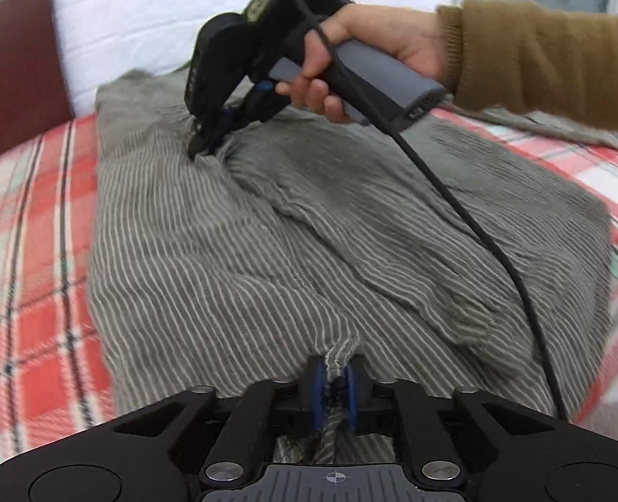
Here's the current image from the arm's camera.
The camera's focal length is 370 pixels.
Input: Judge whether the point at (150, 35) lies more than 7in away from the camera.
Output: yes
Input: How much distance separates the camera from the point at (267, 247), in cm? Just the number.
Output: 19.2
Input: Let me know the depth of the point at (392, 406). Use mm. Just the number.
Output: 86
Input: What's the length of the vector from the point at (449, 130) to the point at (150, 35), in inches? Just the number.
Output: 16.3
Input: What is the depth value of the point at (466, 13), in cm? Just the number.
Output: 16.5
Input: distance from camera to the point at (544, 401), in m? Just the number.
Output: 0.126
